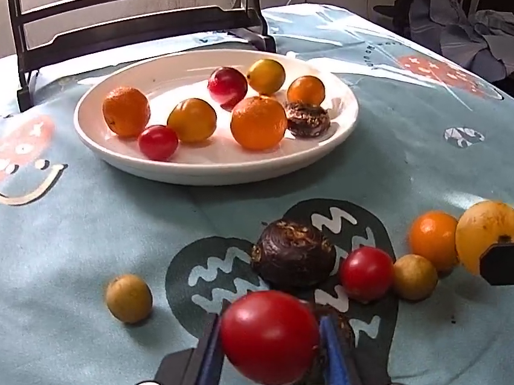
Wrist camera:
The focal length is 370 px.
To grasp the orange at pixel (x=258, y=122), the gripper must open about 1.7 in.
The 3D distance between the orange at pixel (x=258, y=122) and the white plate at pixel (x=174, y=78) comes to 7.0 in.
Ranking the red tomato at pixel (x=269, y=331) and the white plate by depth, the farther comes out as the white plate.
